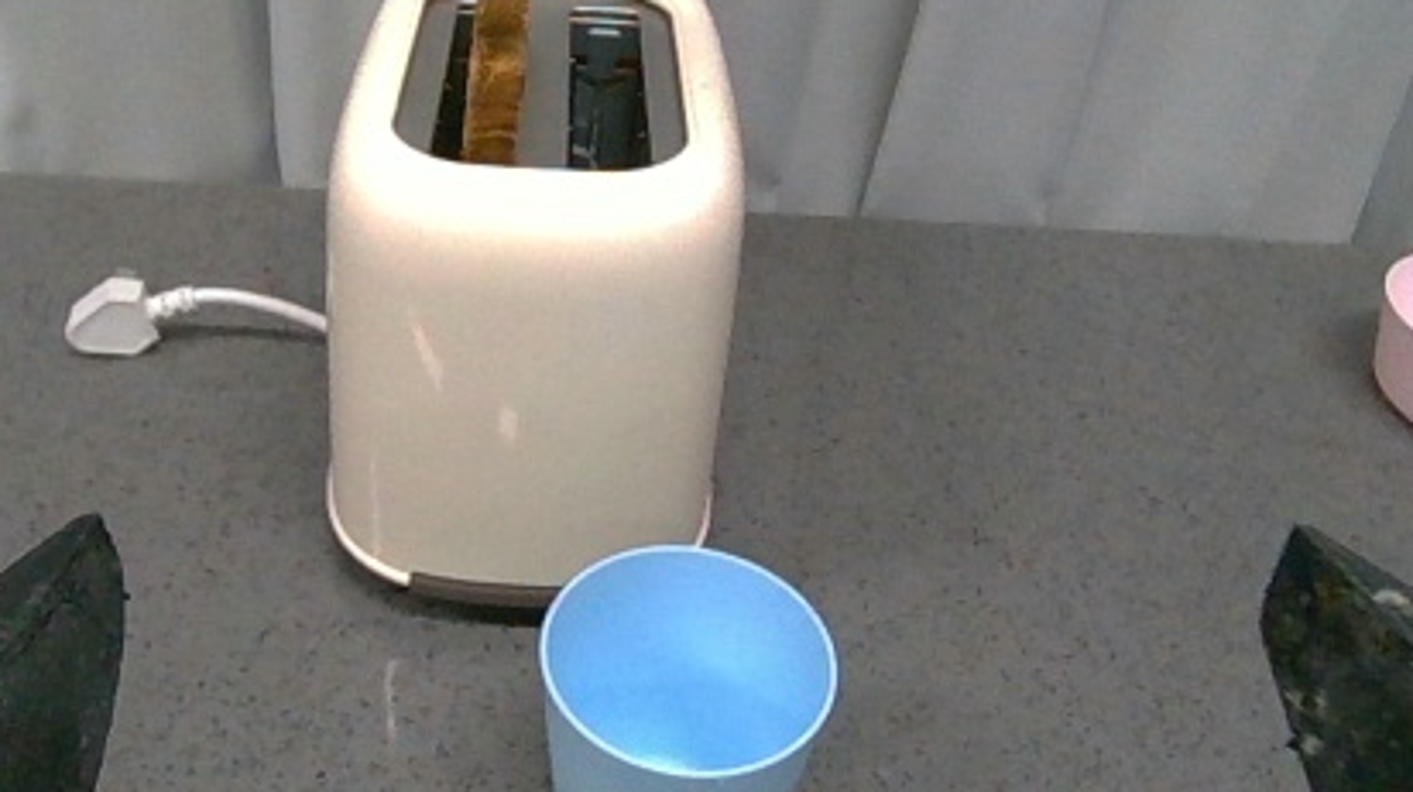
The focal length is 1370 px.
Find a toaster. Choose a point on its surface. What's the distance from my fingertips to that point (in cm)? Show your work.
Where the fingertips would meet: pixel (696, 566), depth ≈ 10.2 cm
Toaster: pixel (533, 313), depth ≈ 40.0 cm
Ahead = object depth - fingertip depth = 40.0 - 10.2 = 29.8 cm
Right of the fingertips ≈ -1.7 cm
Down from the fingertips ≈ -2.0 cm
Total distance = sqrt(ahead^2 + right^2 + down^2) = sqrt(29.8^2 + (-1.7)^2 + (-2.0)^2) = 29.9 cm
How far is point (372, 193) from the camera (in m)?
0.395
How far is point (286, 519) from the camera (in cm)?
50.8
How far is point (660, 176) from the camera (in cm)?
39.7
